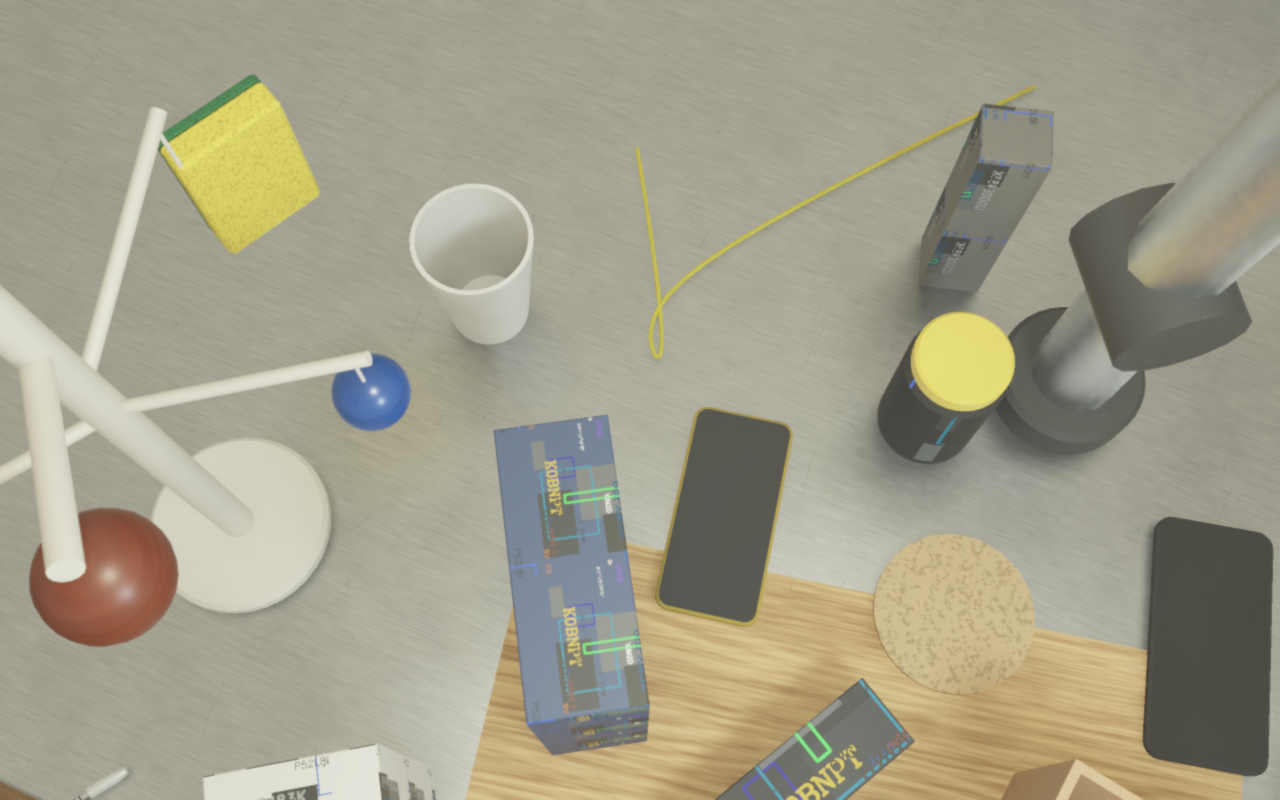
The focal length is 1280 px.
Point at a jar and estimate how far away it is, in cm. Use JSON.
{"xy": [945, 387], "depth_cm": 76.2}
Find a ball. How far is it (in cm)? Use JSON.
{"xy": [109, 581], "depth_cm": 50.1}
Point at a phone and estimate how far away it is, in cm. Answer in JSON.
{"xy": [724, 517], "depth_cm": 85.0}
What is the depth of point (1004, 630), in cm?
82.9
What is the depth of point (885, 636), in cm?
82.8
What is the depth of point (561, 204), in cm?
93.9
